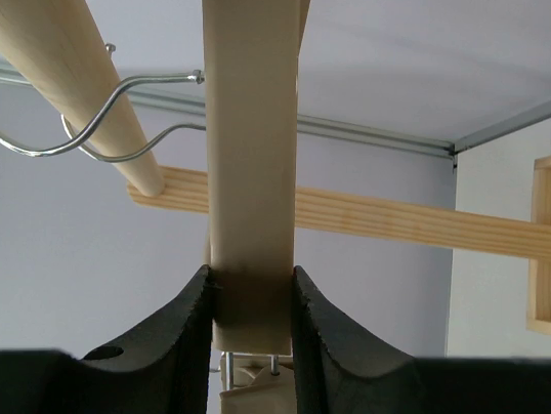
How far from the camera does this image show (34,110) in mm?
741

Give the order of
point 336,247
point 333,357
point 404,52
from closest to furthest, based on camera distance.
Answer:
point 333,357 → point 404,52 → point 336,247

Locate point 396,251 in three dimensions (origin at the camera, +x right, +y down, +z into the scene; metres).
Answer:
(0.256, 0.095, 0.854)

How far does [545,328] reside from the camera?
1.694ft

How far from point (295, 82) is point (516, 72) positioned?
1.910ft

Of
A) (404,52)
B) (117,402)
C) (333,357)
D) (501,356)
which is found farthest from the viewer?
(501,356)

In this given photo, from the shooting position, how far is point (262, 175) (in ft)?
0.401

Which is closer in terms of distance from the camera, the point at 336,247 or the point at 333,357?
the point at 333,357

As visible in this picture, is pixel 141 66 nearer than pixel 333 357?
No

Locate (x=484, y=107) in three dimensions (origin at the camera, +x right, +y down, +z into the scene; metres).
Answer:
(0.354, -0.168, 0.686)

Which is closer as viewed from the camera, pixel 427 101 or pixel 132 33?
pixel 132 33

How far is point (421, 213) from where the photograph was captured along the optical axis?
1.611ft

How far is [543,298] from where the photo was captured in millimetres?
538

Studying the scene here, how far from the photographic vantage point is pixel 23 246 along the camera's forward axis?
716 mm

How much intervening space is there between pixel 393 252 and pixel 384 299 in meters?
0.101

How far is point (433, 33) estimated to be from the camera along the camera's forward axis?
50.4 cm

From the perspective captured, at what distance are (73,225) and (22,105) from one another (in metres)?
0.247

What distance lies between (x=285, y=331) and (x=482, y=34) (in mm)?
507

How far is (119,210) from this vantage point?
75.5 centimetres

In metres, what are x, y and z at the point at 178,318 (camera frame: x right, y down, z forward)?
(-0.023, 0.026, 0.092)

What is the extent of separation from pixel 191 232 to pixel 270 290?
2.187 ft

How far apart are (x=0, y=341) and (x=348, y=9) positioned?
77.9cm

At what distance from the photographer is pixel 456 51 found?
0.539 metres
